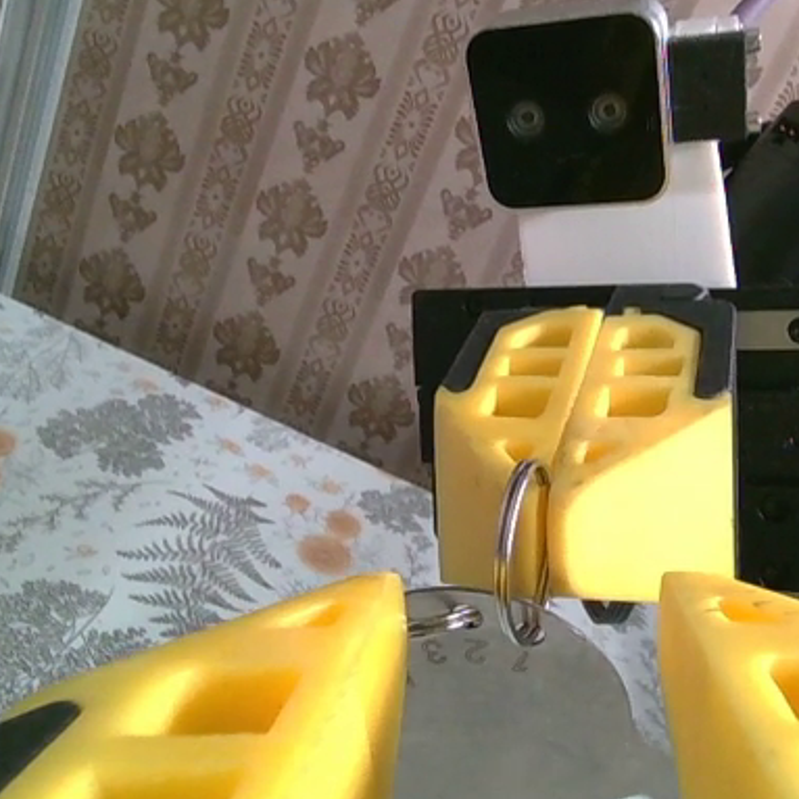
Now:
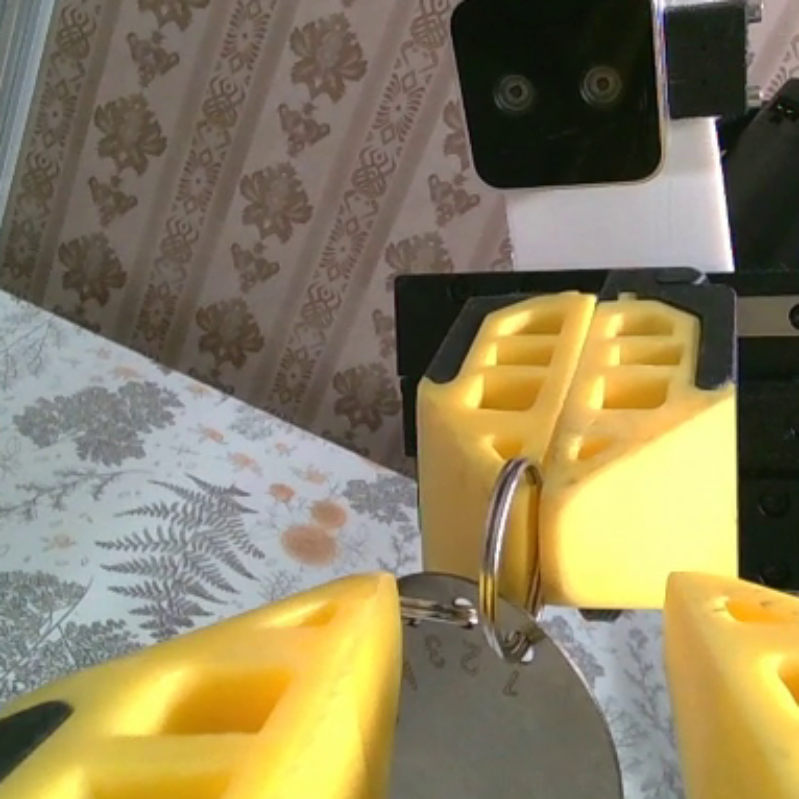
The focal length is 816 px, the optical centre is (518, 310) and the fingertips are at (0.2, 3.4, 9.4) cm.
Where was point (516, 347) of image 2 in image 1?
[527, 358]
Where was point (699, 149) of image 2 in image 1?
[702, 170]
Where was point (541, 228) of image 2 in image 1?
[551, 245]
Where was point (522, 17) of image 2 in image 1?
[533, 48]
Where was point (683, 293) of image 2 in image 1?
[684, 308]
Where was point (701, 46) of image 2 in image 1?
[703, 75]
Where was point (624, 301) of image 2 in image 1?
[629, 315]
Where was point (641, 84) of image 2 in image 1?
[646, 110]
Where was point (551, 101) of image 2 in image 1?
[561, 126]
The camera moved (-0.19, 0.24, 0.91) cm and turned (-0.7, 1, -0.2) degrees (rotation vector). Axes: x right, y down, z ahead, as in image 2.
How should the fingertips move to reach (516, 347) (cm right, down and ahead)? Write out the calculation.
Same point in image 1: (527, 358)
Lens distortion: small
With the camera's turn undone = (527, 358) rotated by (0.7, -1, 0.2) degrees = (513, 348)
Parallax in x = 513 - 516 = -3 px, too small to triangulate
Estimated depth: about 14.6 cm
Right of the camera = (x - centre x) * depth / focal length = (516 - 518) * 14.6 / 816 = 0.0 cm
Down from the camera = (y - centre y) * depth / focal length = (347 - 310) * 14.6 / 816 = 0.7 cm
From the fingertips = (right, down, depth) - fingertips = (0.0, 0.7, 14.6) - (0.2, 3.4, 9.4) = (-0.2, -2.7, 5.2) cm
If I closed now, would that point be between the fingertips? no
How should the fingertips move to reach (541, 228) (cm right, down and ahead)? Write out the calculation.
Same point in image 1: (551, 245)
Lens distortion: small
With the camera's turn undone = (551, 245) rotated by (0.7, -1, 0.2) degrees = (537, 235)
Parallax in y = 235 - 228 = 7 px, too small to triangulate
Estimated depth: about 19.3 cm
Right of the camera = (x - centre x) * depth / focal length = (541 - 518) * 19.3 / 816 = 0.5 cm
Down from the camera = (y - centre y) * depth / focal length = (228 - 310) * 19.3 / 816 = -1.9 cm
From the fingertips = (right, down, depth) - fingertips = (0.5, -1.9, 19.3) - (0.2, 3.4, 9.4) = (0.3, -5.3, 9.9) cm
If I closed now, would that point be between the fingertips? no
